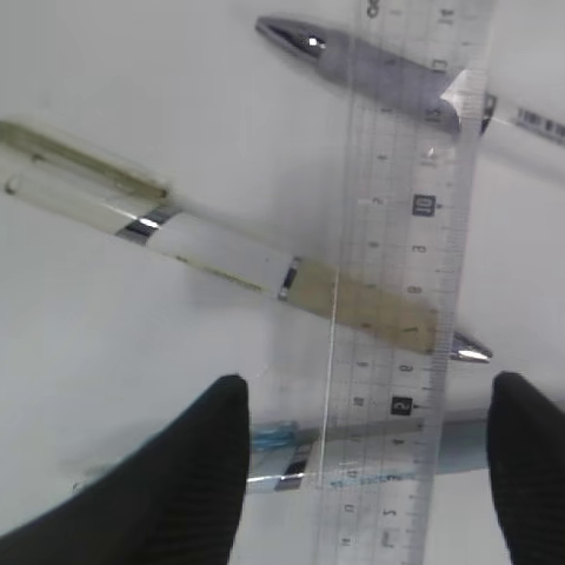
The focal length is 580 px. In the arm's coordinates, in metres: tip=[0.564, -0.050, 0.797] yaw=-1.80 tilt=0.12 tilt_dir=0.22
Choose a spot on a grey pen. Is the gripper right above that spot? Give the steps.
Grey pen: pixel (387, 77)
Going straight down, the gripper lands at: (372, 370)
Gap right in the picture: about 0.003 m
Gap up in the picture: about 0.068 m
Picture right, in the arm's axes = (cos(yaw), sin(yaw)) = (cos(-1.80), sin(-1.80)) = (-0.227, -0.974)
Picture up, in the arm's axes = (-sin(yaw), cos(yaw)) = (0.974, -0.227)
Move = gap right * picture right + gap up * picture up = 0.003 * (-0.227, -0.974) + 0.068 * (0.974, -0.227) = (0.066, -0.018) m
Goal = tip + move = (0.564, -0.050) + (0.066, -0.018) = (0.630, -0.068) m
Distance to move = sqrt(0.066^2 + (-0.018)^2) = 0.068 m
Lined up (within 0.02 m)? 0.068 >= 0.02, so no
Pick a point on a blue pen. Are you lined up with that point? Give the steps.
Blue pen: pixel (370, 452)
Going straight down, the gripper lands at: (372, 370)
Gap right in the picture: about 0.000 m
Gap up in the picture: about -0.022 m
Picture right, in the arm's axes = (cos(yaw), sin(yaw)) = (cos(-1.80), sin(-1.80)) = (-0.227, -0.974)
Picture up, in the arm's axes = (-sin(yaw), cos(yaw)) = (0.974, -0.227)
Move = gap right * picture right + gap up * picture up = 0.000 * (-0.227, -0.974) + (-0.022) * (0.974, -0.227) = (-0.021, 0.005) m
Goal = tip + move = (0.564, -0.050) + (-0.021, 0.005) = (0.543, -0.045) m
Distance to move = sqrt((-0.021)^2 + 0.005^2) = 0.022 m
Lined up (within 0.02 m)? 0.022 >= 0.02, so no
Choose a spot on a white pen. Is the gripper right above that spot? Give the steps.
White pen: pixel (234, 260)
Going straight down, the gripper lands at: (372, 370)
Gap right in the picture: about -0.031 m
Gap up in the picture: about 0.028 m
Picture right, in the arm's axes = (cos(yaw), sin(yaw)) = (cos(-1.80), sin(-1.80)) = (-0.227, -0.974)
Picture up, in the arm's axes = (-sin(yaw), cos(yaw)) = (0.974, -0.227)
Move = gap right * picture right + gap up * picture up = -0.031 * (-0.227, -0.974) + 0.028 * (0.974, -0.227) = (0.034, 0.024) m
Goal = tip + move = (0.564, -0.050) + (0.034, 0.024) = (0.598, -0.026) m
Distance to move = sqrt(0.034^2 + 0.024^2) = 0.042 m
Lined up (within 0.02 m)? 0.042 >= 0.02, so no
